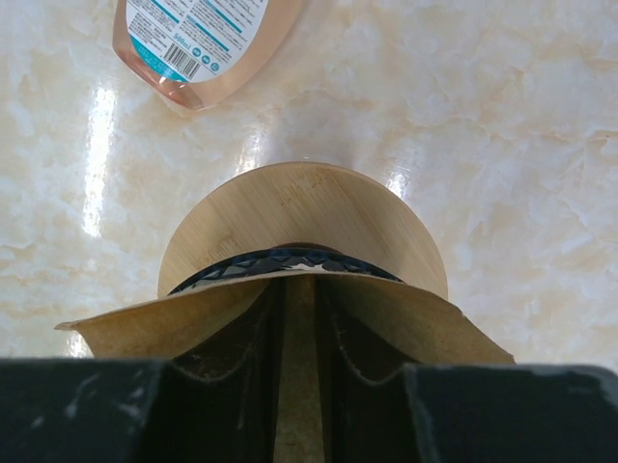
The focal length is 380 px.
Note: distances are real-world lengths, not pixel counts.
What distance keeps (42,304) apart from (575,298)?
453 mm

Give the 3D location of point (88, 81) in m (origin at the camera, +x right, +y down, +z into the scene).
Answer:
(-0.155, -0.108, 0.264)

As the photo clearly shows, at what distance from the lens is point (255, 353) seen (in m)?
0.077

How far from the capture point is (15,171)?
285 millimetres

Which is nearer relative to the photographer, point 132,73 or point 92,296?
point 132,73

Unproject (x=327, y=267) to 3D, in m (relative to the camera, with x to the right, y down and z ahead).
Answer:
(0.005, 0.008, 0.096)

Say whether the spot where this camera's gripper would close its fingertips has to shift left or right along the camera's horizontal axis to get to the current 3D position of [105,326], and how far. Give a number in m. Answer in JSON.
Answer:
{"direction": "left", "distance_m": 0.042}

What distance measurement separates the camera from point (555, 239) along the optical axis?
0.973 ft

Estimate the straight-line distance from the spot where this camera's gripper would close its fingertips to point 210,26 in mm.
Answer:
154

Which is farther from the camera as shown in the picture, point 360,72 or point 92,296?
point 92,296

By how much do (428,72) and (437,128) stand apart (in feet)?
0.127

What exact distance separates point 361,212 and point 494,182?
0.187 metres

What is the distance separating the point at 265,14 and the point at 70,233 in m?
0.227

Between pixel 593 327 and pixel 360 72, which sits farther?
pixel 593 327

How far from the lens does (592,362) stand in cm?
33.3

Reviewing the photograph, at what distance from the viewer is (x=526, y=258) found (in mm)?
302

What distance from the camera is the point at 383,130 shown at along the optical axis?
27.2 cm

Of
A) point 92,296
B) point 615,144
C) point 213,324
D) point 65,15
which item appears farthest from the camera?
point 92,296

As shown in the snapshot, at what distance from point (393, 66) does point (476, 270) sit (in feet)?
0.563

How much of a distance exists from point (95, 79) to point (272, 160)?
13.6 centimetres

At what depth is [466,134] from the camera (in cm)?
27.1

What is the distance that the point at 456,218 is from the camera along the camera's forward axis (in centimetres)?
29.2

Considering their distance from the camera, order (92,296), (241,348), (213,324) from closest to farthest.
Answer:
1. (241,348)
2. (213,324)
3. (92,296)

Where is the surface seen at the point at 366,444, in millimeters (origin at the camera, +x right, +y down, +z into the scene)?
(8, 29, 51)

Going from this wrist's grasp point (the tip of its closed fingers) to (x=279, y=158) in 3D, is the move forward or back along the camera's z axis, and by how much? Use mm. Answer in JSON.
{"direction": "forward", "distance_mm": 130}

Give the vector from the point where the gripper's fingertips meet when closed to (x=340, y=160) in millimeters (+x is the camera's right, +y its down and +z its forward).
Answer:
(27, -75, 130)

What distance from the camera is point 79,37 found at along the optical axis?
0.254 m
